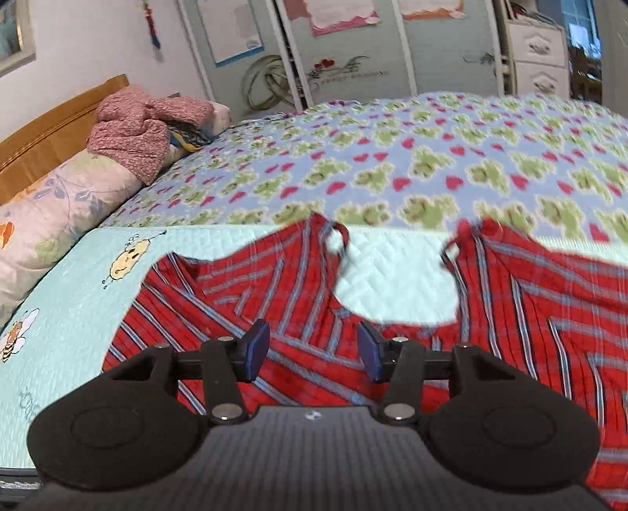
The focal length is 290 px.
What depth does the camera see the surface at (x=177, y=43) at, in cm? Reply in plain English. It's about 141.4 cm away.
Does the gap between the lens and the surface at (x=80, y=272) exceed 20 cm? Yes
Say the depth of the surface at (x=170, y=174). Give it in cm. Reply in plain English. Around 75.7 cm.
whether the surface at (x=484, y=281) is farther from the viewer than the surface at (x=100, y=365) No
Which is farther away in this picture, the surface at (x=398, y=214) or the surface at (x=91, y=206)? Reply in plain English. The surface at (x=91, y=206) is the more distant one.
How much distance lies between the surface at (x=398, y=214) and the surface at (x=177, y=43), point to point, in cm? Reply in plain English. My estimate is 205.8 cm.
